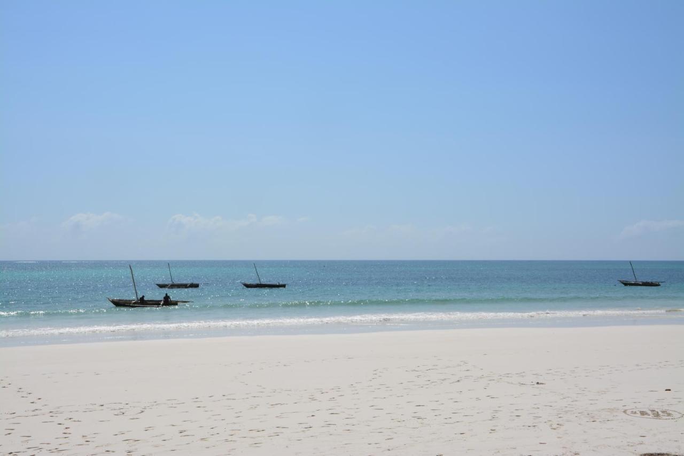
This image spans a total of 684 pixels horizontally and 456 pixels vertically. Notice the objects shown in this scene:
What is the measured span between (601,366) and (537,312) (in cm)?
2079

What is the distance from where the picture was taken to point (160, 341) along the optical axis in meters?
20.2

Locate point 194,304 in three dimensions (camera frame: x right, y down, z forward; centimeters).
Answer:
(-1146, 591, 4178)

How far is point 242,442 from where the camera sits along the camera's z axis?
7758 millimetres

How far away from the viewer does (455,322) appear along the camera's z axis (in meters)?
27.7

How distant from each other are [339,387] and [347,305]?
94.4ft

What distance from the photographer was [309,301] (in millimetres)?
41719

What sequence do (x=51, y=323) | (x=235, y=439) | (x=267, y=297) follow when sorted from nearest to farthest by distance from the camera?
1. (x=235, y=439)
2. (x=51, y=323)
3. (x=267, y=297)

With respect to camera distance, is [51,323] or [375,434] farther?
[51,323]

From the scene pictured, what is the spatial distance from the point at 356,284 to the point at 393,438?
7079cm

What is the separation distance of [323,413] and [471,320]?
805 inches

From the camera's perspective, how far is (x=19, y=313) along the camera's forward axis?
34062 millimetres

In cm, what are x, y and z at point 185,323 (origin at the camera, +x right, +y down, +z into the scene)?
(-807, 491, 2773)

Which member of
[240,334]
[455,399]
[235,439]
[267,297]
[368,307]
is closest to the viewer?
[235,439]

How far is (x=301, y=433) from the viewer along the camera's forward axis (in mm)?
8102

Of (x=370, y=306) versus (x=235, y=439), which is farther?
(x=370, y=306)

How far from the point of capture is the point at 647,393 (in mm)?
10289

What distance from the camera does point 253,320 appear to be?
29297 mm

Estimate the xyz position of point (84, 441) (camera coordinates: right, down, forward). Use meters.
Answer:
(-3.82, 3.17, 8.00)

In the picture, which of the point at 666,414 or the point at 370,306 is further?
the point at 370,306

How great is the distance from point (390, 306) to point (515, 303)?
986cm

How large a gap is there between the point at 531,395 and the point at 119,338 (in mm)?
17443

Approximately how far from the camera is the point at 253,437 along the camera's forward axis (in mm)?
7973
